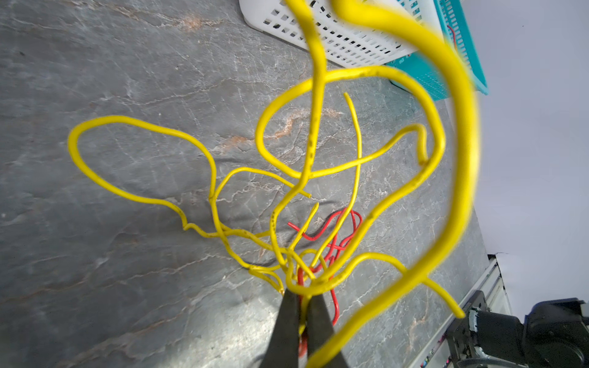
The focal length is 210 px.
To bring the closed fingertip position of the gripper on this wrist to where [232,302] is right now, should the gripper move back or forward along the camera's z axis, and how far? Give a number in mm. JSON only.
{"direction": "forward", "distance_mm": 52}

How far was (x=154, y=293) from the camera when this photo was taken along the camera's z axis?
122 mm

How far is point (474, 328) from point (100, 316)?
19.48 inches

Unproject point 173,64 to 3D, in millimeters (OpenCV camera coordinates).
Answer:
(-95, -83, 157)

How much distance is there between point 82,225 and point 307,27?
0.144 meters

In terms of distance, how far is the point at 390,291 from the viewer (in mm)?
55

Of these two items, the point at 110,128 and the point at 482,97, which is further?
the point at 482,97

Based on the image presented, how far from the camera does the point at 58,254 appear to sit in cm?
10.3

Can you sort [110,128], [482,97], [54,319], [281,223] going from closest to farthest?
[54,319]
[110,128]
[281,223]
[482,97]

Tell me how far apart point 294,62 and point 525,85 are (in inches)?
26.07

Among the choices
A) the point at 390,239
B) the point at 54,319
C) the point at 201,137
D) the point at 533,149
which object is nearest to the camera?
the point at 54,319

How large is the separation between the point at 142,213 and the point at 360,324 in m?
0.133

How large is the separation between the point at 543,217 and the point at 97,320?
2.691 ft

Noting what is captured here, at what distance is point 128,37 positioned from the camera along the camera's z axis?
0.469ft

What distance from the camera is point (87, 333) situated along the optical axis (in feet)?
0.339

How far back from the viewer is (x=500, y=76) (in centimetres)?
56.5

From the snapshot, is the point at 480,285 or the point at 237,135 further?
the point at 480,285

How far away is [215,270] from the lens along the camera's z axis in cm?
14.4

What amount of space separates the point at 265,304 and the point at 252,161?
0.108m

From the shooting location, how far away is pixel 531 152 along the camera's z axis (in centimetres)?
52.4

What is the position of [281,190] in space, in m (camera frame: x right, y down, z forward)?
(-0.015, 0.008, 0.192)

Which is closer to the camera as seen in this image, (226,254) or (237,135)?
(226,254)

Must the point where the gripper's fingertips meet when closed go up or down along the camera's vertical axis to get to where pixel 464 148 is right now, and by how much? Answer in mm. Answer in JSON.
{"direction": "up", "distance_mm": 56}

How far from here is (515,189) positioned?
1.791 feet

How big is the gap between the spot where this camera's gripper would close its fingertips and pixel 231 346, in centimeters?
8.3

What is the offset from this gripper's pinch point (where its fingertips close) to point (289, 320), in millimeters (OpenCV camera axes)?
(-2, -6, -22)

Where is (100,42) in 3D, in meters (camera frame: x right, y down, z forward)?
(-0.127, -0.083, 0.132)
